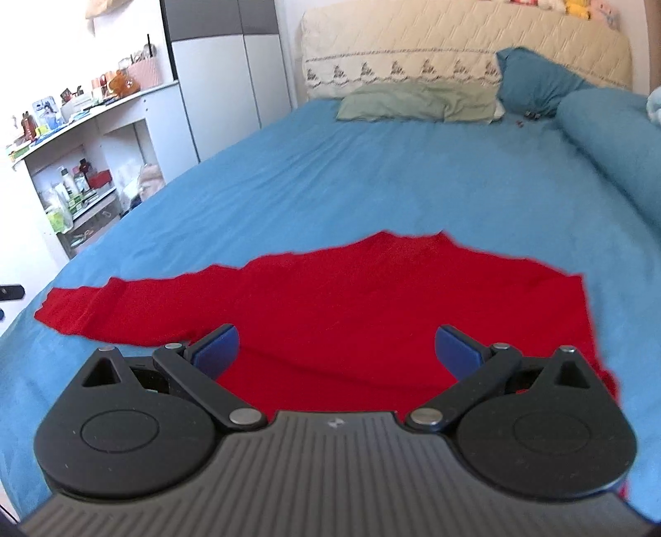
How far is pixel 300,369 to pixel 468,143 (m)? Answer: 0.810
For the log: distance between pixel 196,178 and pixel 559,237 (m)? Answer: 0.840
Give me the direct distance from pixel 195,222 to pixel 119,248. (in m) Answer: 0.173
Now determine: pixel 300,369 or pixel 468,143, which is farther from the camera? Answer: pixel 468,143
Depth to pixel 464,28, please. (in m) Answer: 1.026
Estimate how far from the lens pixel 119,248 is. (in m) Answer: 0.505
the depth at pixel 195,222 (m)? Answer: 0.560
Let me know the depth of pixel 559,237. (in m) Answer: 0.394
